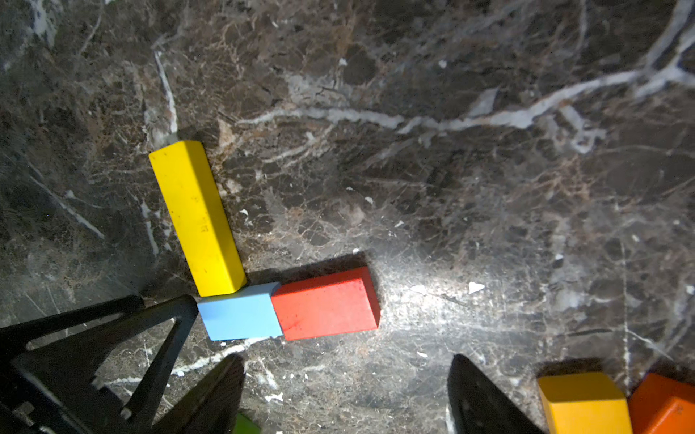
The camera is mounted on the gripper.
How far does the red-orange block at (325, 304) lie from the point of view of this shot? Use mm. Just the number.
138
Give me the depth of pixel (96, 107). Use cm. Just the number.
16.7
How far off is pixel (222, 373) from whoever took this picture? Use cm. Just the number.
7.9
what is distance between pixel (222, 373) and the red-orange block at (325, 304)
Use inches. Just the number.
2.6
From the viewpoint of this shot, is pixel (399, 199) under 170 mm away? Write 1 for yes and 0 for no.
1
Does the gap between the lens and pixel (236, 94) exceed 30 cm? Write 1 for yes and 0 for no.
0
